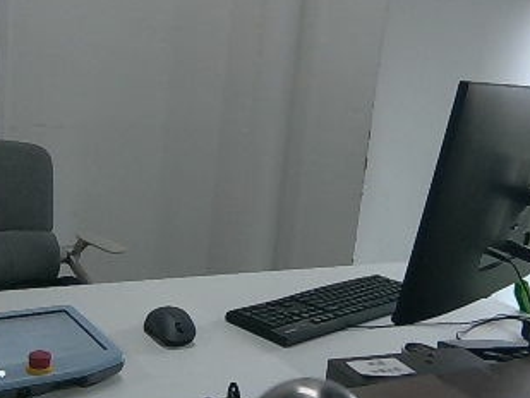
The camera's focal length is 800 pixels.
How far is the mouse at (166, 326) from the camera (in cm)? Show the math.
Physical span: about 8.0 cm
Edges: (144, 326), (194, 326)
Span in the image = 194 - 144 = 50 px
Distance from the camera = focal length * physical span / span in the image = 800 * 8.0 / 50 = 128.0 cm
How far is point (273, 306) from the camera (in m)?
1.418
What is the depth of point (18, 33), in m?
2.593
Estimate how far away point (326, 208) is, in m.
2.652
